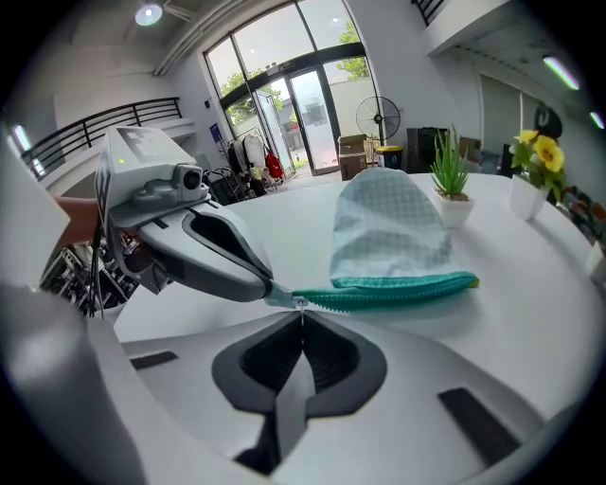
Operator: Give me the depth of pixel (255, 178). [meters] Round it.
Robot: Pixel (255, 178) sits about 3.16m away.
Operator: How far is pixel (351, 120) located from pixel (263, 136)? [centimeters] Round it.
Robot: Roughly 203cm in a straight line.
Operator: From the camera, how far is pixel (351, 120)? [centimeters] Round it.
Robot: That's 235cm.
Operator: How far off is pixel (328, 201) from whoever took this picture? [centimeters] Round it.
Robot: It's roughly 31cm from the lens.
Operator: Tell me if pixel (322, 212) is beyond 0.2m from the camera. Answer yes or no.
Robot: yes
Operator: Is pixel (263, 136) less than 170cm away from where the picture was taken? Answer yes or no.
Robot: no
